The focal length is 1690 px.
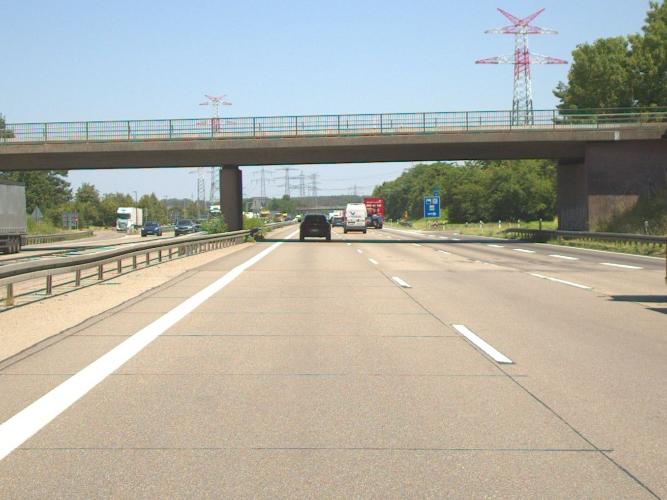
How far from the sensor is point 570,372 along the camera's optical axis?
1650 cm

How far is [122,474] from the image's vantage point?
991 centimetres

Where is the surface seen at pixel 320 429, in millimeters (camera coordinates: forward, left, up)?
(11919, 89, -1261)

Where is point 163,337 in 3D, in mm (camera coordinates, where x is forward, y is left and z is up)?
(20682, 2084, -1067)

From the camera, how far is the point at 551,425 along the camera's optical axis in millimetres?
12330

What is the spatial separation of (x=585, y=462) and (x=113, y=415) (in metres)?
3.92

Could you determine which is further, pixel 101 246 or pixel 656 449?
pixel 101 246

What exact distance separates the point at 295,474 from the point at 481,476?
1.09 m

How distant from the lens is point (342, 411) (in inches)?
511

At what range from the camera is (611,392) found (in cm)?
1465

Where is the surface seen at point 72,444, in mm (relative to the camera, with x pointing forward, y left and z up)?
(11233, 1738, -1282)

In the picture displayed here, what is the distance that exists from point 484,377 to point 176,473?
6.33 m

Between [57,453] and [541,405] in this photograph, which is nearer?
[57,453]

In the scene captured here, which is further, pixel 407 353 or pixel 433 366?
pixel 407 353

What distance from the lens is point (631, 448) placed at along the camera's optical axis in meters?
11.2

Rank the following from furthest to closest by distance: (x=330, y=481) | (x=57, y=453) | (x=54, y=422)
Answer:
1. (x=54, y=422)
2. (x=57, y=453)
3. (x=330, y=481)

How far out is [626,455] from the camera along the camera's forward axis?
1076 cm

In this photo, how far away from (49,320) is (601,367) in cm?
956

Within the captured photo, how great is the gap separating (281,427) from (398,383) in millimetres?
3352

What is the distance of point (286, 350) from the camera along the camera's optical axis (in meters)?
18.8

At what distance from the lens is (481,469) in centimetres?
1016

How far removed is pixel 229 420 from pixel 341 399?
1.67m

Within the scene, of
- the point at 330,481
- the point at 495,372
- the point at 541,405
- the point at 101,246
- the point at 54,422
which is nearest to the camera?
the point at 330,481
